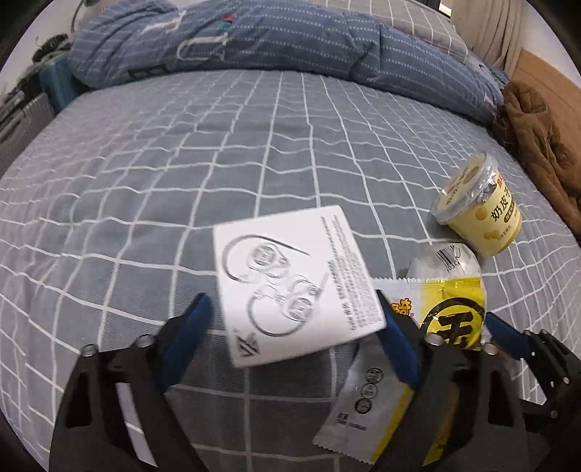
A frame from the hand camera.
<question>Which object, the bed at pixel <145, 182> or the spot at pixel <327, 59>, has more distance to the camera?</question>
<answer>The spot at pixel <327, 59>.</answer>
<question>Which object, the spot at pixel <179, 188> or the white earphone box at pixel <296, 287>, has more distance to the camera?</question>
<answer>The spot at pixel <179, 188>.</answer>
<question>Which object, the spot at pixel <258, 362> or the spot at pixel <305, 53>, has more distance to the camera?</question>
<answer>The spot at pixel <305, 53>.</answer>
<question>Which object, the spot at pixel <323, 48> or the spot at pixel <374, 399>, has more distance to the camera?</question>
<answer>The spot at pixel <323, 48>.</answer>
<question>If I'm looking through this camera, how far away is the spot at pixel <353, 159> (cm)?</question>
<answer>22.7 cm.</answer>
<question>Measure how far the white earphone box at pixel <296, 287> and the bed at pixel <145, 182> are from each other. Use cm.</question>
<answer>17.7 cm.</answer>
